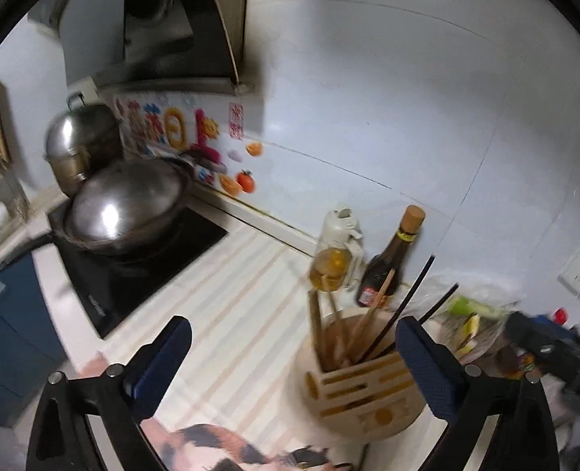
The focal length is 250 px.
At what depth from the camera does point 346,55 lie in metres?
0.29

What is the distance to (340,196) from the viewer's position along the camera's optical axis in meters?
0.45

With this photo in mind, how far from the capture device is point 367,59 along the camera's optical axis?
28.0cm

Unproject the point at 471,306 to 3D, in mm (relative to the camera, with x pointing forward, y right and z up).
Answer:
(328, 314, -120)

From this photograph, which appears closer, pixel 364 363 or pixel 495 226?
pixel 364 363

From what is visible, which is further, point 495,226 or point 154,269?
point 154,269

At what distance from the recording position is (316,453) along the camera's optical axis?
0.861 ft

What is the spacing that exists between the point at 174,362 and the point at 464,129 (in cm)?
39.6

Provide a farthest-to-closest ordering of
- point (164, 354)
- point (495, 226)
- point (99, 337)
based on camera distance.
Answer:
1. point (99, 337)
2. point (495, 226)
3. point (164, 354)

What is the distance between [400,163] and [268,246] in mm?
349

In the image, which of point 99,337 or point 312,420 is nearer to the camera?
point 312,420

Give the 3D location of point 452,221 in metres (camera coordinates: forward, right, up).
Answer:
(0.344, 0.269, 0.026)

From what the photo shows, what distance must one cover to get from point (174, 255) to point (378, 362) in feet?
1.58

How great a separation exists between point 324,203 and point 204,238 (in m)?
0.30

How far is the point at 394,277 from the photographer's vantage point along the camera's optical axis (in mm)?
396

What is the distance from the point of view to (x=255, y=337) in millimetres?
411

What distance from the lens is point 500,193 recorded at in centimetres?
26.7

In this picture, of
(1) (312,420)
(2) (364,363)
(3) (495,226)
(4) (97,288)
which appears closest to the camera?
(1) (312,420)

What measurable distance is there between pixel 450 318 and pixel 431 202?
0.24 m

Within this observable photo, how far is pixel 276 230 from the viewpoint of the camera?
587 millimetres

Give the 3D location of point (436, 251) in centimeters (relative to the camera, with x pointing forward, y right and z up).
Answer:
(39.2, 26.5, -2.7)

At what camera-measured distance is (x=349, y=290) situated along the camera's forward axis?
50.1 centimetres

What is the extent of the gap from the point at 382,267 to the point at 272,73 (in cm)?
39.7
